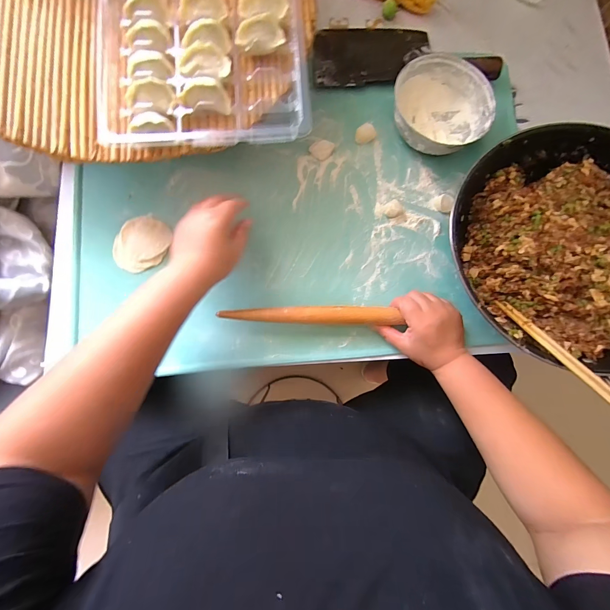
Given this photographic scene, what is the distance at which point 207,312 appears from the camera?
0.399 metres

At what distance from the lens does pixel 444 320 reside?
370 millimetres

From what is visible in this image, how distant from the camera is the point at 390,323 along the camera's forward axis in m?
0.399

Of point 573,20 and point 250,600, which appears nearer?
point 250,600

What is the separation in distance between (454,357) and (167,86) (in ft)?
1.458

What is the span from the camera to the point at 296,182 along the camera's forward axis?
44.7 cm

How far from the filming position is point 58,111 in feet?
1.057

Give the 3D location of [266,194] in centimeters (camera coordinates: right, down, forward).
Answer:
(-5.8, -16.6, 44.0)

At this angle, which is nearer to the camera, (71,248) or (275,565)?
(275,565)

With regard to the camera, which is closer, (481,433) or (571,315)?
(481,433)

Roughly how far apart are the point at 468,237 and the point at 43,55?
1.878 feet

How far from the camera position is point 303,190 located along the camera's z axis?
44.6 cm

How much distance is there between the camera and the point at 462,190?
1.225 ft

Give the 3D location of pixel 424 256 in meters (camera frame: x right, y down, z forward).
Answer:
(0.179, -0.072, 0.440)

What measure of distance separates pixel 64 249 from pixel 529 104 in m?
0.764

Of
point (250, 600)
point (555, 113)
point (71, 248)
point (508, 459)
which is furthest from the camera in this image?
point (555, 113)

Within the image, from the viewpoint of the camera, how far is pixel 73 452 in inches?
8.92

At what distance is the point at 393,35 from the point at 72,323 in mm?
675

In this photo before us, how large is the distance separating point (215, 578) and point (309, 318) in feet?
0.872

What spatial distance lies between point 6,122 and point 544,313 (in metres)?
0.670

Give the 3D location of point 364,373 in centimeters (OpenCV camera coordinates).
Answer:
(19.0, 21.8, 94.4)

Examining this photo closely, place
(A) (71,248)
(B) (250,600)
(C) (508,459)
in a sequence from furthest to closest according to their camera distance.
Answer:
(A) (71,248) → (C) (508,459) → (B) (250,600)

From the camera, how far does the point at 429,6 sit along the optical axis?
0.506 metres
